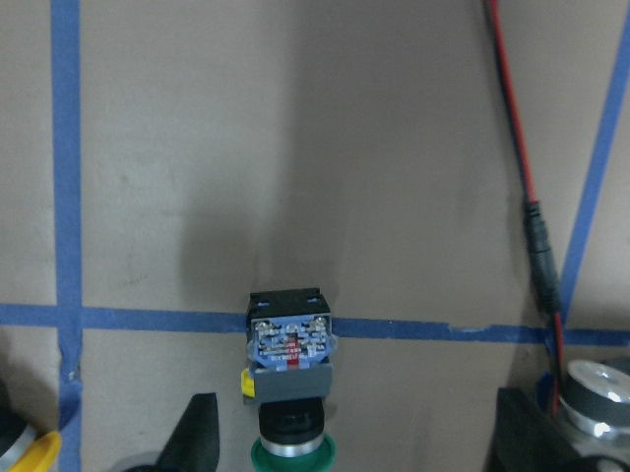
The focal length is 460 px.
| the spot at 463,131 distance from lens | 209mm |
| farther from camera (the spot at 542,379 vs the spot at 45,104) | the spot at 542,379 |
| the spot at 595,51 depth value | 211mm |
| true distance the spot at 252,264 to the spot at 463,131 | 114mm |
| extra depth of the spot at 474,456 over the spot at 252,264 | 50mm |
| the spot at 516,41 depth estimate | 203mm |
